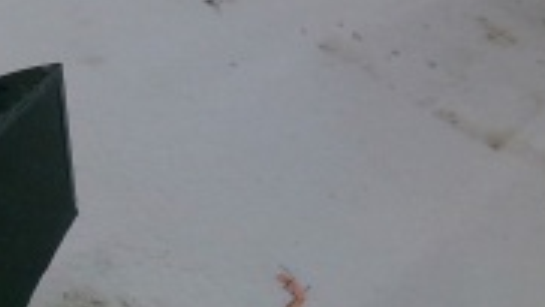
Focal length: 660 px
The distance from the camera to pixel (290,263) is 16 cm.
Between pixel (233,221) and pixel (525,206), the distance is 8 cm.
Pixel (525,206) has a depth from the camera of 19 cm.
The camera sees pixel (91,31) at a depth of 23 cm.
The z-distance from the camera to pixel (227,28) is 24 cm.
Depth comparison of pixel (507,182) and pixel (37,302): the farther is pixel (507,182).
From the viewpoint of this photo, pixel (233,221) is 17 cm away.
